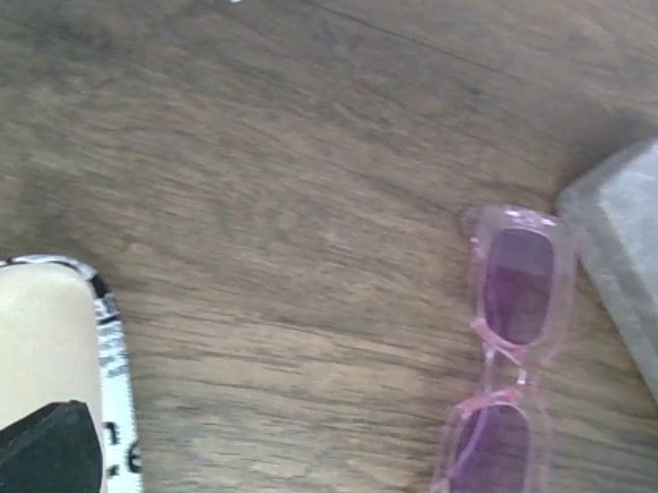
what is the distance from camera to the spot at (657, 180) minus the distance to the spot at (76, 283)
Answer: 93 mm
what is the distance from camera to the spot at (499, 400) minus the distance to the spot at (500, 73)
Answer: -46 mm
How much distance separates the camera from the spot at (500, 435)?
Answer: 261 mm
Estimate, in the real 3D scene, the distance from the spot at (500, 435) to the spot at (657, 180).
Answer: 139 mm
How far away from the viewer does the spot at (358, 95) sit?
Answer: 270 mm
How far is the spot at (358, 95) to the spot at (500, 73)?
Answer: 80 mm
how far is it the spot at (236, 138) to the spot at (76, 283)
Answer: 91 mm
